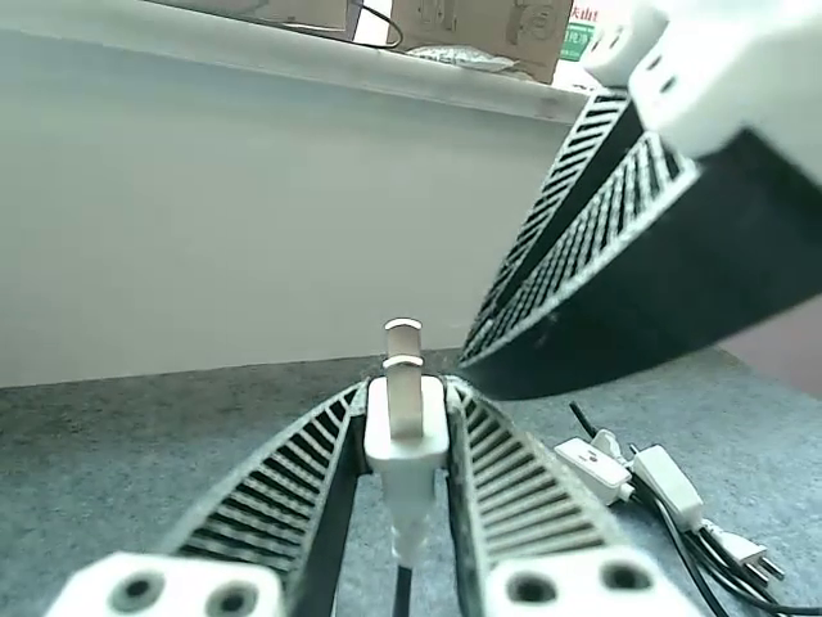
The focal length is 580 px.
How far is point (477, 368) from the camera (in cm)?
10.9
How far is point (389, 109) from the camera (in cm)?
48.7
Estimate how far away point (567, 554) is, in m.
0.079
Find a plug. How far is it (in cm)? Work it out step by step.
Pixel: (405, 431)
Opposite edges: (364, 443), (448, 443)
Apparent size = 448 - 364 = 84 px
True size ≈ 1.6 cm
Depth = focal length × true size / apparent size = 580 × 1.6 / 84 = 11.0 cm
